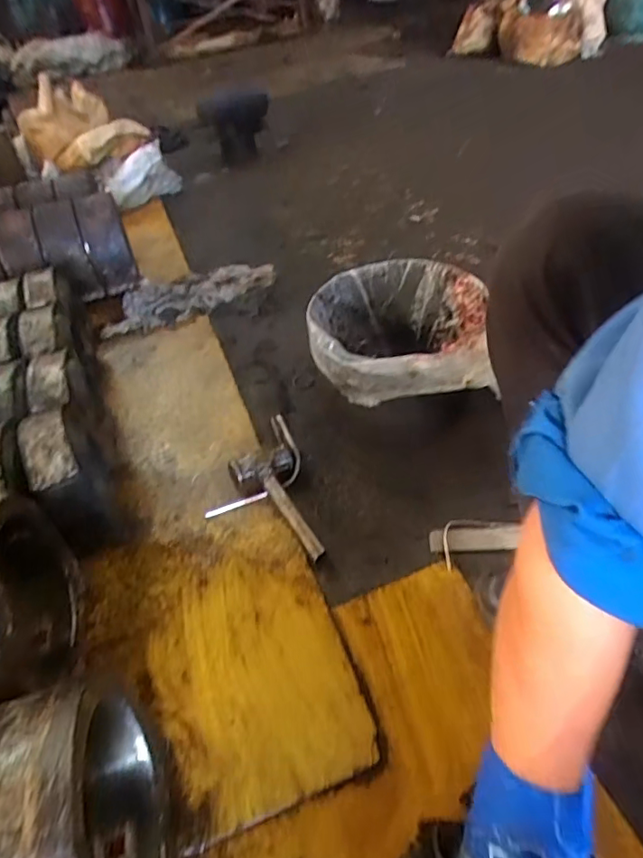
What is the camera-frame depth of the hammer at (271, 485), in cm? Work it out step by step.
Edge pixels: (261, 456), (312, 562)
True size across the line of sight ≈ 17.6 cm
Apparent size = √((312 - 261)² + (562 - 456)²) = 118 px
Focal length ≈ 520 px
Distance from the camera = focal length × true size / apparent size = 520 × 17.6 / 118 = 77.6 cm
